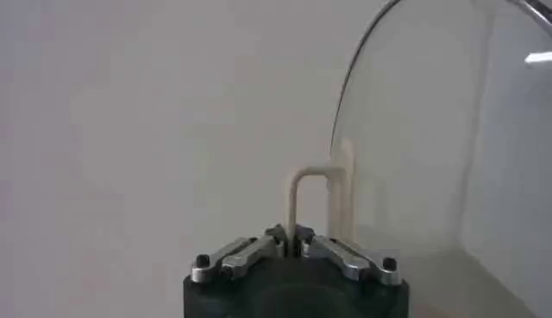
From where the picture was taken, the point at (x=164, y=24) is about 52.0 centimeters away.
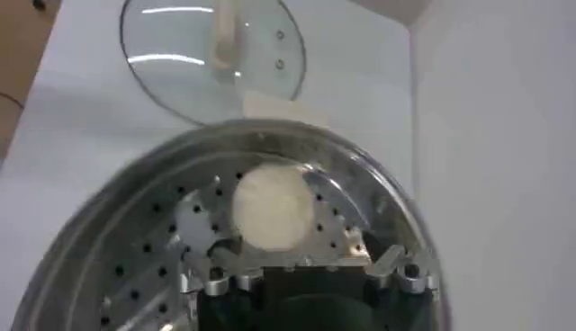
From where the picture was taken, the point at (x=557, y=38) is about 36.3 centimeters away.
